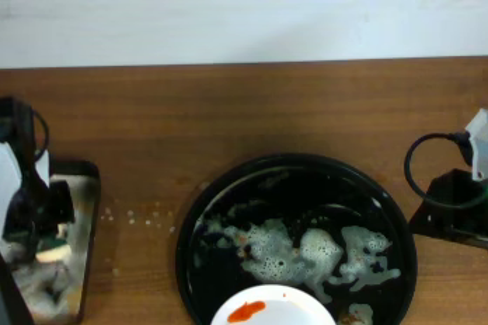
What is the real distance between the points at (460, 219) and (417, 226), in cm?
8.4
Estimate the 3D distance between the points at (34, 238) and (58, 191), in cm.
7.2
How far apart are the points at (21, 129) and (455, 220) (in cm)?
47.3
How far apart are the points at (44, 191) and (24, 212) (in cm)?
3.6
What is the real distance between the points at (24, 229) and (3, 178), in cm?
20.4
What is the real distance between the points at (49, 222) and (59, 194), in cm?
4.2
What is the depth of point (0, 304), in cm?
53.2
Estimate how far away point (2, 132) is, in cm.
67.1
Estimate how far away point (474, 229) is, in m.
0.641
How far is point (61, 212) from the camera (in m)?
0.855
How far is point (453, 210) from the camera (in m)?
0.635
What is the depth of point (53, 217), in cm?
85.1
